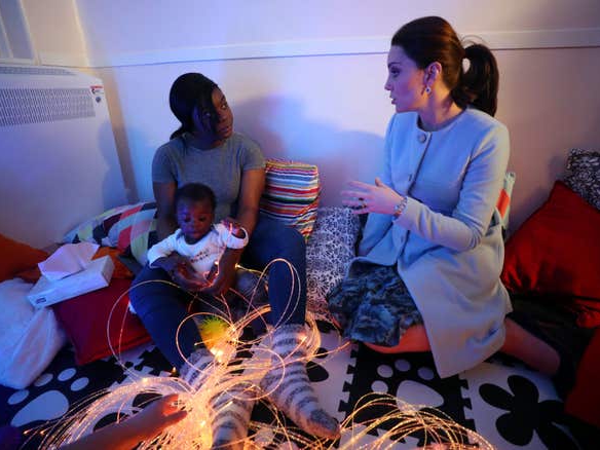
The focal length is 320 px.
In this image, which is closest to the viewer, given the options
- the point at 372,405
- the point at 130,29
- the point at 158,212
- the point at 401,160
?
the point at 372,405

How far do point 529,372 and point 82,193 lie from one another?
2.58 metres

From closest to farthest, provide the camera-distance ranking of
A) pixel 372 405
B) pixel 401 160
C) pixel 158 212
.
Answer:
pixel 372 405 → pixel 401 160 → pixel 158 212

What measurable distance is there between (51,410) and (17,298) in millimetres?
523

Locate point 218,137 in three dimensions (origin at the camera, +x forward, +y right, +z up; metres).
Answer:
(1.52, -0.39, 0.42)

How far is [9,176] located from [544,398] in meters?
2.64

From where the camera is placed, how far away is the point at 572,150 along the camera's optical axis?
157cm

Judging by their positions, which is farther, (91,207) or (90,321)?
(91,207)

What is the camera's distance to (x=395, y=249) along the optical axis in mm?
1393

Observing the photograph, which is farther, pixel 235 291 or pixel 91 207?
pixel 91 207

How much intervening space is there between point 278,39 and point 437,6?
84 cm

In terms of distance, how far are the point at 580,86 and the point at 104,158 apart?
109 inches

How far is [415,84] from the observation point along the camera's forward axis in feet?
3.68

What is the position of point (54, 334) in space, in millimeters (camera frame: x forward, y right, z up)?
(1378, -1036, -464)

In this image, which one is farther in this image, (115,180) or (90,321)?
(115,180)

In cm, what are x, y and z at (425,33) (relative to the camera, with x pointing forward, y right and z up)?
(106, 42, 64)

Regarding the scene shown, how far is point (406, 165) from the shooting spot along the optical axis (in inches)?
52.4

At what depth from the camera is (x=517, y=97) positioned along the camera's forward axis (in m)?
1.58

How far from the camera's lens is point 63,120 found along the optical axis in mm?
1910

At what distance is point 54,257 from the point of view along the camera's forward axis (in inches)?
59.9

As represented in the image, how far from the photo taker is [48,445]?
1.06 metres

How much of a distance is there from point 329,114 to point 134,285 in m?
1.37

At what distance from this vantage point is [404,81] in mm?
1130
